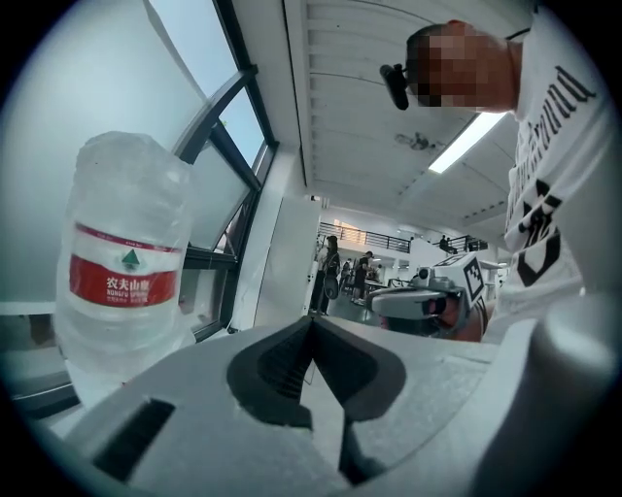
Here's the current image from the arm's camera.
pixel (304, 166) camera distance (centimetres) = 229
pixel (331, 218) compared to pixel (199, 171), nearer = pixel (199, 171)
more remote of pixel (340, 340) and pixel (237, 300) = pixel (237, 300)
pixel (423, 188) z distance from camera (centimetres) = 206
distance pixel (199, 171) to pixel (304, 166) (centimetres) = 182
pixel (276, 281) distance from lens (centimetres) = 142
